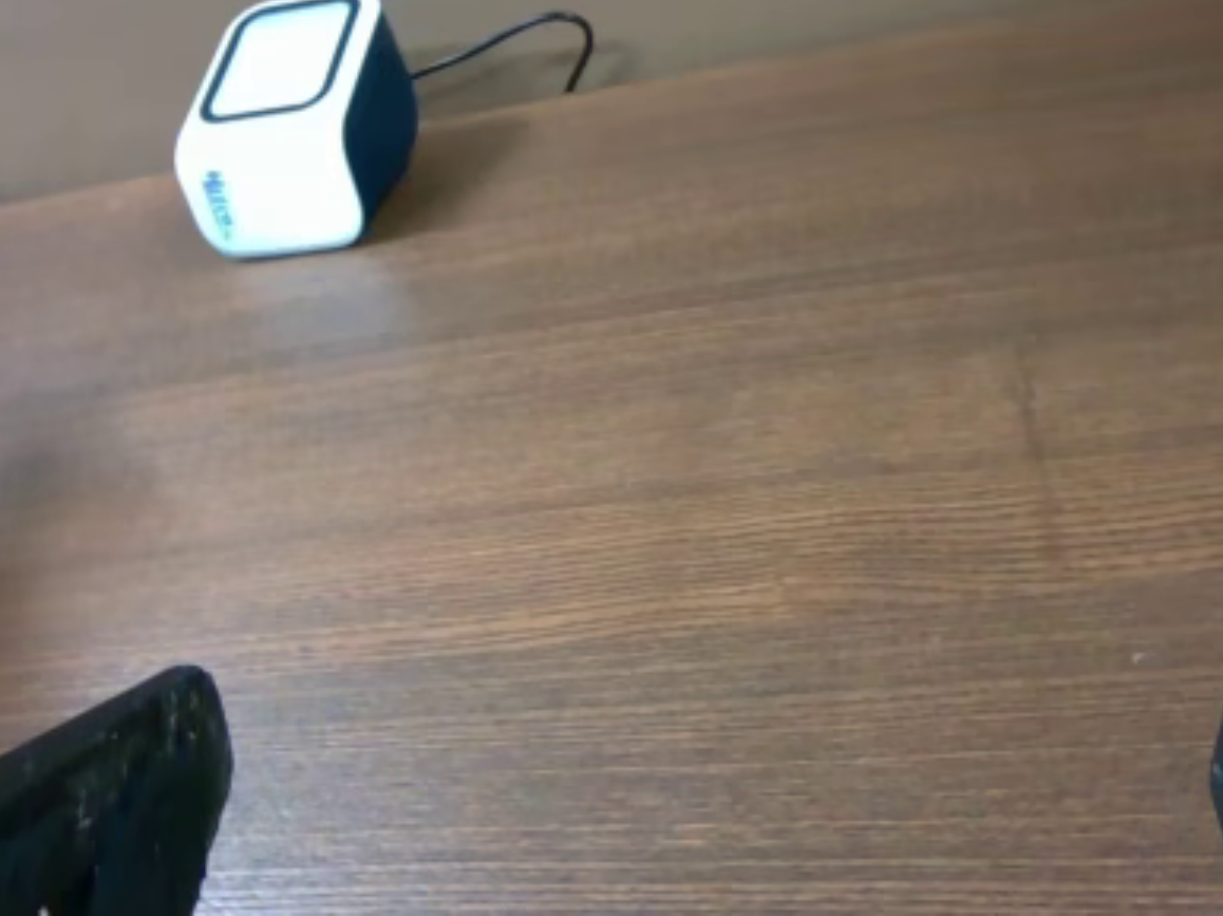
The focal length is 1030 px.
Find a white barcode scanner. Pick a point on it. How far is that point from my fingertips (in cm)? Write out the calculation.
Where the fingertips would meet: at (720, 720), depth ≈ 9.5 cm
White barcode scanner: at (299, 125), depth ≈ 46.8 cm
Ahead = object depth − fingertip depth = 46.8 − 9.5 = 37.3 cm
Right of the fingertips ≈ -19.3 cm
Down from the fingertips ≈ -13.4 cm
Total distance = √(ahead² + right² + down²) = √(37.3² + (-19.3)² + (-13.4)²) = 44.1 cm
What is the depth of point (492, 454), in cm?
35.0
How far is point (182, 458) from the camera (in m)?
0.38
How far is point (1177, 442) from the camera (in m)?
0.29
